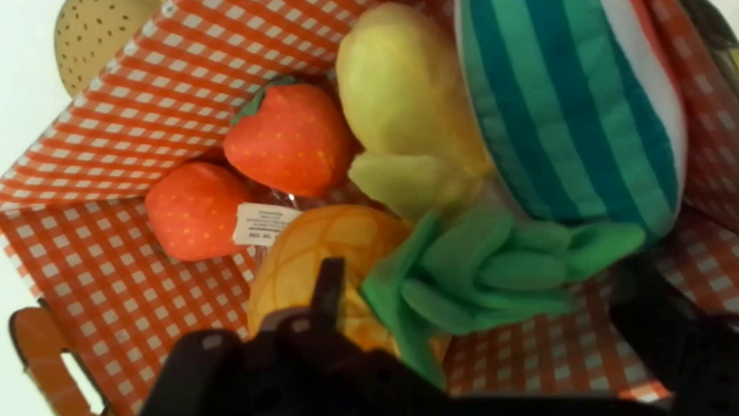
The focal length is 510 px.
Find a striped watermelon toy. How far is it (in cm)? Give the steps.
Pixel: (570, 93)
Edge pixels: (472, 100), (681, 100)
Span in the image = 681 - 472 = 209 px
Real span ~ 5.5 cm
Distance from the camera = focal length * real span / span in the image = 510 * 5.5 / 209 = 13.4 cm
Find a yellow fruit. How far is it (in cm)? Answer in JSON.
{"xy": [408, 85], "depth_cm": 18.2}
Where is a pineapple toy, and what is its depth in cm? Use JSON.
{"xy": [323, 239], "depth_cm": 18.9}
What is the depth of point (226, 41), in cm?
18.9
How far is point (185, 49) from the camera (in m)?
0.185
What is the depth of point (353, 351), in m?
0.107
